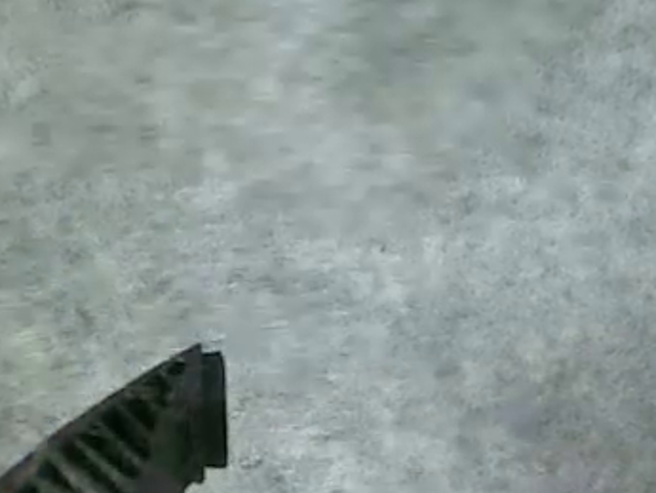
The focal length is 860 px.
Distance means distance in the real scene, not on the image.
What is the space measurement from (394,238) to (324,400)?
38 millimetres

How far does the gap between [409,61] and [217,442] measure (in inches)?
2.95

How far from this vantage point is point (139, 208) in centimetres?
16.5

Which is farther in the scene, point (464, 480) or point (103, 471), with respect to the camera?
point (464, 480)

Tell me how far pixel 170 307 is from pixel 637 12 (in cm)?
10.2

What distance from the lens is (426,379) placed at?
0.178m

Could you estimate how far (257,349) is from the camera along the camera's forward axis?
175mm

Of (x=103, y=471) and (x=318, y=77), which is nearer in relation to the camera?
(x=103, y=471)

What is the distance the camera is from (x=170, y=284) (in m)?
0.171

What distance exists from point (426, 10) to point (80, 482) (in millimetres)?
98

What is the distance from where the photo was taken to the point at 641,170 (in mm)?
163

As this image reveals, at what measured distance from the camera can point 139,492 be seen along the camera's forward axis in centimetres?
10.1

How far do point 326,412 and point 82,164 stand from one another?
7.1 cm

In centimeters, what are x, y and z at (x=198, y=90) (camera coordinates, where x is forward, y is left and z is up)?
(15.7, 2.4, 2.9)

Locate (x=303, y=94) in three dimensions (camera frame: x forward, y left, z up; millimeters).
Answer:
(157, 5, 28)

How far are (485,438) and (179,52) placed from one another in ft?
0.328

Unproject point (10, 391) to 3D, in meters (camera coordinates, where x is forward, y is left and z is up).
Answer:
(0.179, 0.067, -0.031)

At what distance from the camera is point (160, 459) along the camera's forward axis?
0.109 metres

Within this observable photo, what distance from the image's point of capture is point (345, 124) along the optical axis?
0.522 ft

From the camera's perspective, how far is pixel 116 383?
0.586ft

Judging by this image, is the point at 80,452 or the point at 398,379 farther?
the point at 398,379
